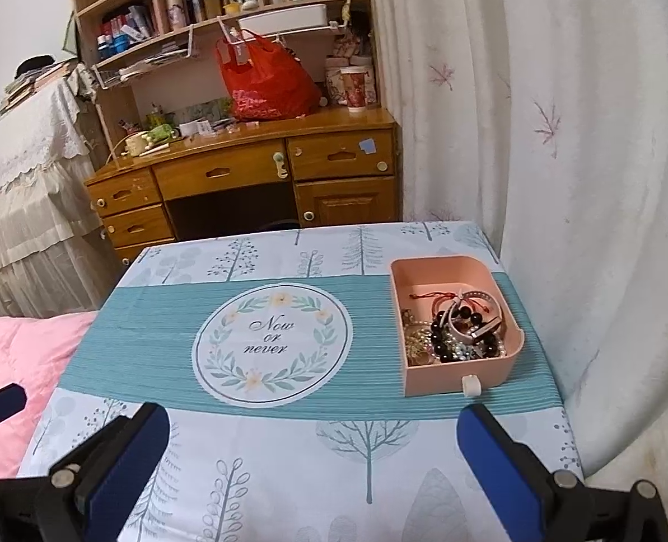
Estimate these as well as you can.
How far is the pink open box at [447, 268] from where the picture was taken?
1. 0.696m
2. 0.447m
2
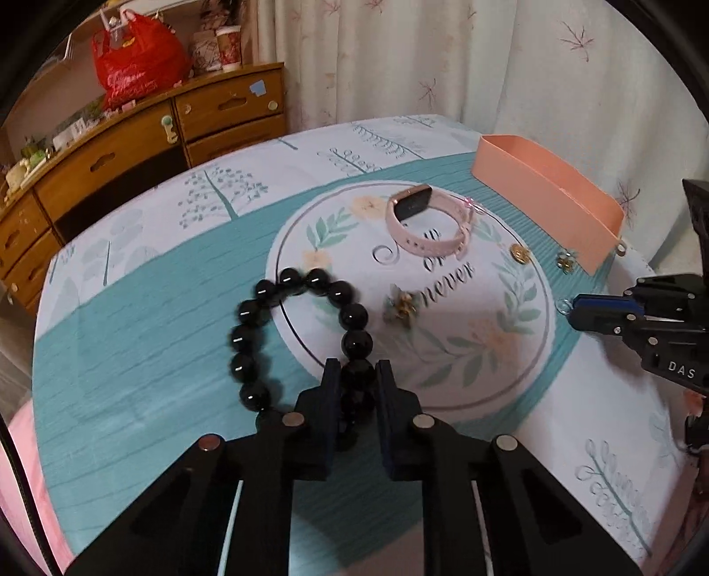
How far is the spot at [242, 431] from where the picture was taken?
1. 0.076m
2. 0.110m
2
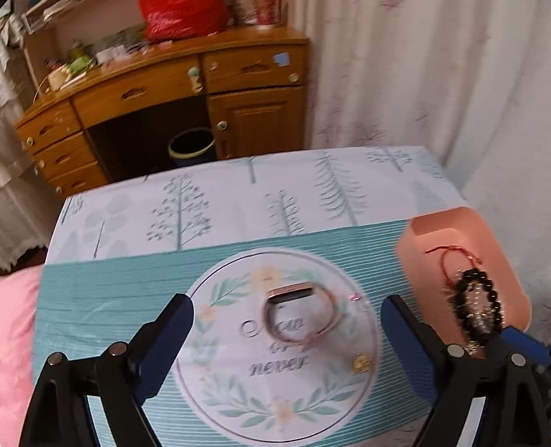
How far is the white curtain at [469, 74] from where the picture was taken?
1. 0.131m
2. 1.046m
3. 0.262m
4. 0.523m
3
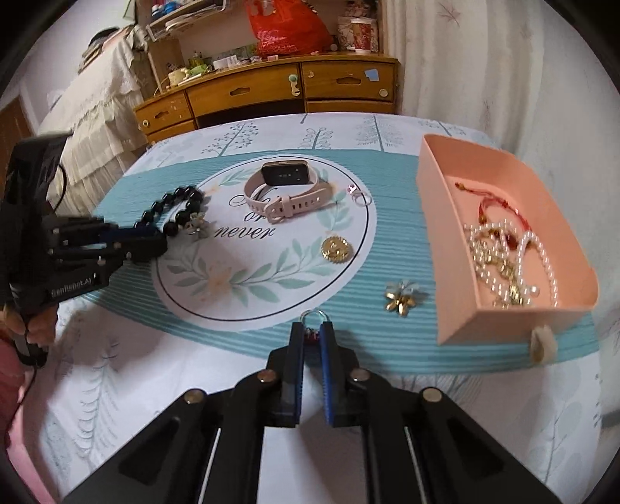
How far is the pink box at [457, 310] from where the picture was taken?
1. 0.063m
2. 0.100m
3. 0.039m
2
